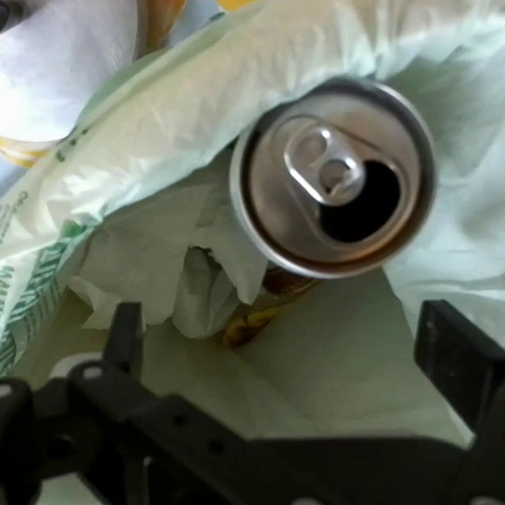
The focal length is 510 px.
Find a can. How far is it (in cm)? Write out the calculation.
Pixel: (334, 160)
Edge pixels: (245, 228), (429, 135)
Apparent span = sqrt((429 - 245)^2 + (228 - 135)^2) = 206 px
Actual span ≈ 5.4 cm
Distance from the camera = focal length * actual span / apparent span = 510 * 5.4 / 206 = 13.4 cm
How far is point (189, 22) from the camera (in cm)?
31.3
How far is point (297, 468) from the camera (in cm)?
8.4
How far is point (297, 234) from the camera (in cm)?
14.4
